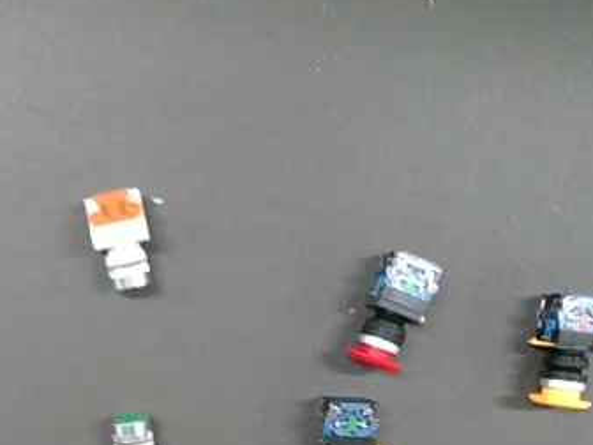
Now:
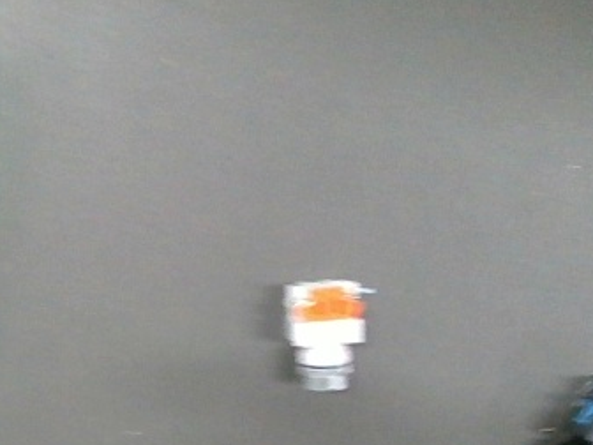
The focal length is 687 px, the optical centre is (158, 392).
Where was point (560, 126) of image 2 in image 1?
[298, 36]
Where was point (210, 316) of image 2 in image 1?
[26, 241]
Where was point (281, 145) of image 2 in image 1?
[62, 83]
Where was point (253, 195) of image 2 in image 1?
[45, 128]
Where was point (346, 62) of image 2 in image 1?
[104, 6]
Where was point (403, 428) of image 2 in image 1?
[219, 325]
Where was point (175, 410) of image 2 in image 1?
[9, 332]
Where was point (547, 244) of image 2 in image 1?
[312, 139]
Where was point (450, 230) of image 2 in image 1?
[223, 137]
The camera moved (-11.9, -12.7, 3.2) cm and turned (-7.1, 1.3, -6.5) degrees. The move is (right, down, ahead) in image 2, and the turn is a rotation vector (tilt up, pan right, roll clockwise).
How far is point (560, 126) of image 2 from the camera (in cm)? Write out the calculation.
Same point in image 1: (298, 36)
Lens distortion: small
With the camera's turn undone = (298, 36) rotated by (7.1, -1.3, 6.5) degrees = (339, -58)
Parallax in x = 339 - 560 = -221 px
Pixels from centre = 339 - 158 = 181 px
Depth = (focal length × move right - pixels from centre × move ahead) / parallax = (687 × (-11.9) - 181 × 3.2) / (-221) = (-8175.3 - 579.2) / (-221) = -8754.5 / (-221) = 39.6 cm
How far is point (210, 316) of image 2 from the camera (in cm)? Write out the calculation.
Same point in image 1: (26, 241)
Lens distortion: small
With the camera's turn undone = (26, 241) rotated by (7.1, -1.3, 6.5) degrees = (28, 132)
Parallax in y = 132 - 316 = -184 px
Pixels from centre = 132 - 392 = -260 px
Depth = (focal length × move down - pixels from centre × move ahead) / parallax = (687 × (-12.7) - (-260) × 3.2) / (-184) = (-8724.9 - (-832)) / (-184) = -7892.9 / (-184) = 42.9 cm
